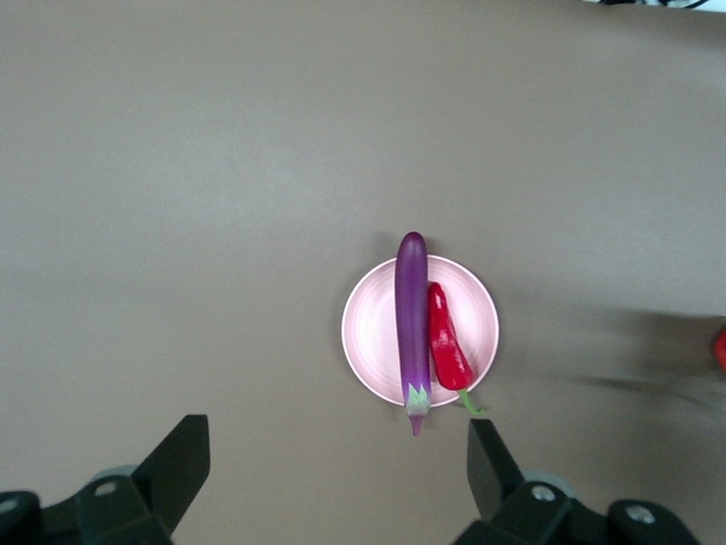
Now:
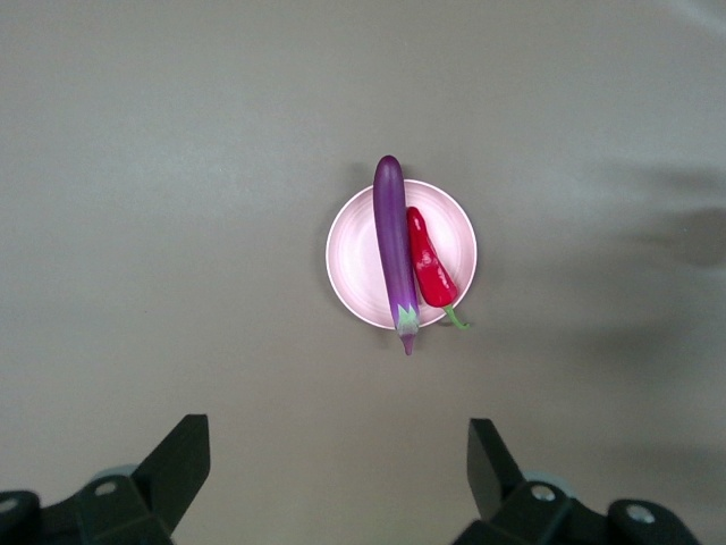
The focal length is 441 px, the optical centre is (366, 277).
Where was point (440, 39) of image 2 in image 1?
[481, 116]
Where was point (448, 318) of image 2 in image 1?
[462, 401]
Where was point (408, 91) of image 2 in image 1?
[443, 165]
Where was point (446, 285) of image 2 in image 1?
[462, 369]
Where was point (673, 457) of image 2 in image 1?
out of view
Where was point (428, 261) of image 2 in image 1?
[445, 342]
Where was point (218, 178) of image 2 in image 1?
[245, 233]
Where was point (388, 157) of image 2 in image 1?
[414, 233]
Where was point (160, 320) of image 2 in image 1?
[173, 365]
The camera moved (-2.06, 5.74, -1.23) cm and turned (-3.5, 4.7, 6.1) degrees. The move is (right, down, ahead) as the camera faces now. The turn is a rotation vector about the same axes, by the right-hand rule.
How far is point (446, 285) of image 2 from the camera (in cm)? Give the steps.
Same point in image 1: (462, 369)
Lens distortion: small
Corrected for the turn = (462, 369) rotated by (3.5, -4.7, -6.1) degrees = (432, 332)
Shift in y = 332 - 285 = 47 px
Pixels from centre = 332 - 277 = 55 px
Depth = (focal length * move down - pixels from centre * move ahead) / shift = (441 * 5.74 - 55 * (-1.23)) / 47 = (2531.34 - (-67.65)) / 47 = 2598.99 / 47 = 55.3 cm
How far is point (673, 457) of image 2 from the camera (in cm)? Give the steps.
Same point in image 1: out of view, so can't triangulate
Depth ≈ 64.9 cm
